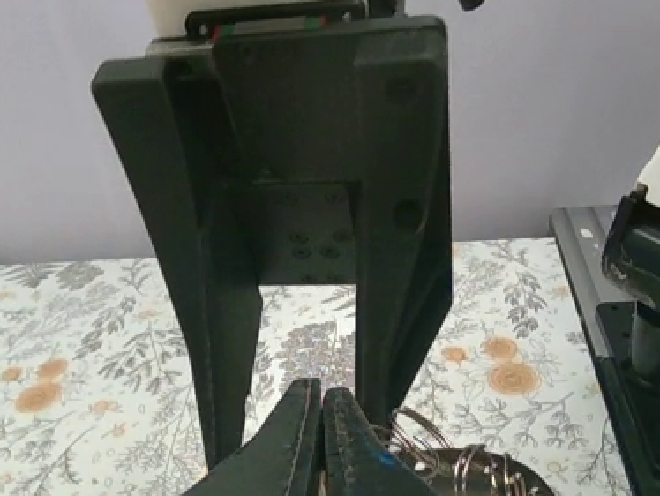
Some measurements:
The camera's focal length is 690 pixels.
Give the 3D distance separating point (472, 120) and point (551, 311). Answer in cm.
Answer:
23.1 centimeters
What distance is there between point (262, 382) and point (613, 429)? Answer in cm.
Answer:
27.7 centimeters
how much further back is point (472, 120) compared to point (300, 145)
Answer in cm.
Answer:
54.0 centimeters
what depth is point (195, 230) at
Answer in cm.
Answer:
19.3 centimeters
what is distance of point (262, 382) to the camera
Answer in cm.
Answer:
57.8 centimeters
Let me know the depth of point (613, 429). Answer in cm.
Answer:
48.5 centimeters
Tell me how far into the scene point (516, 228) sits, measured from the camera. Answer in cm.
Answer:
79.3 centimeters
